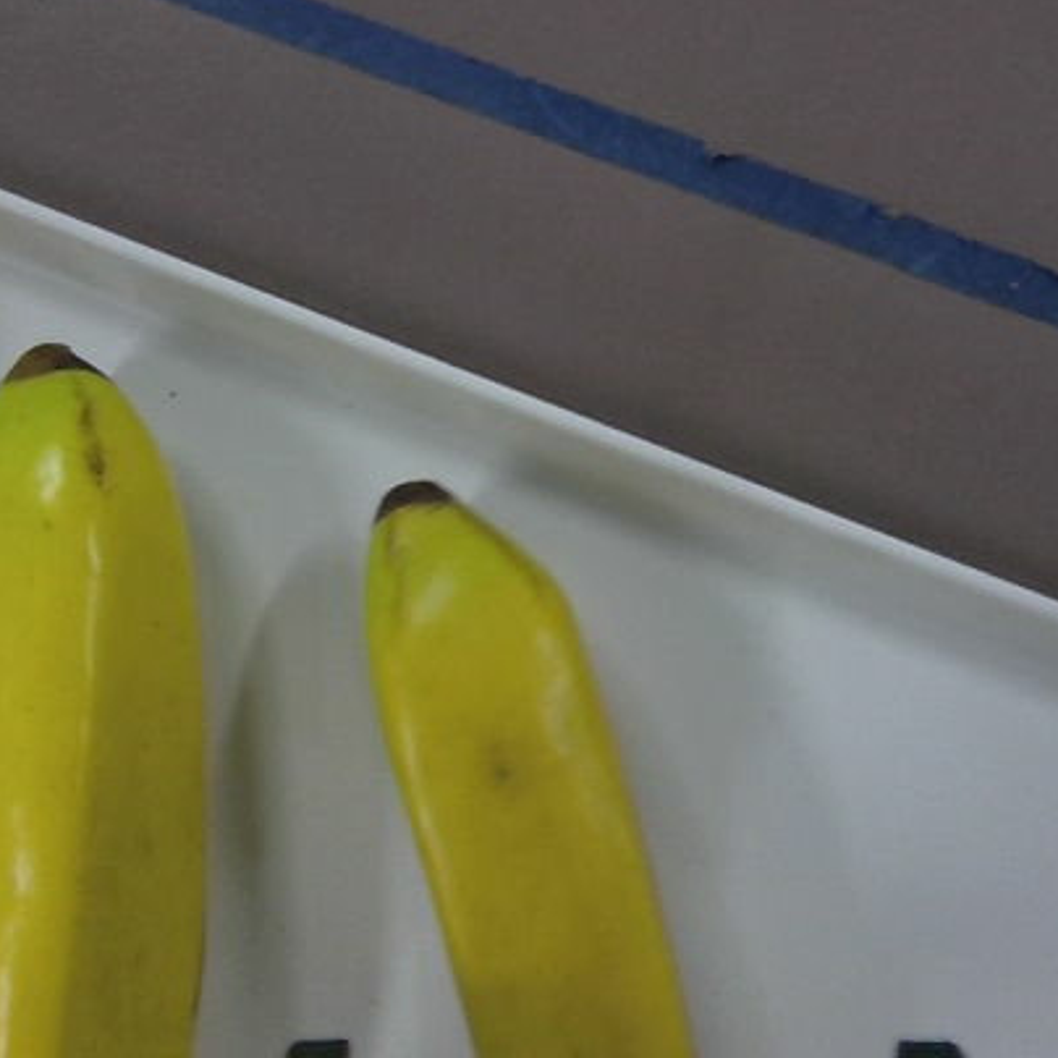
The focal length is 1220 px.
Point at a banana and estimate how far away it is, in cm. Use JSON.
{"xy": [493, 716], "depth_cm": 16.3}
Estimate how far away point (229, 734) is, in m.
0.199
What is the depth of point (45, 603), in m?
0.170
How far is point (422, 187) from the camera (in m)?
0.215
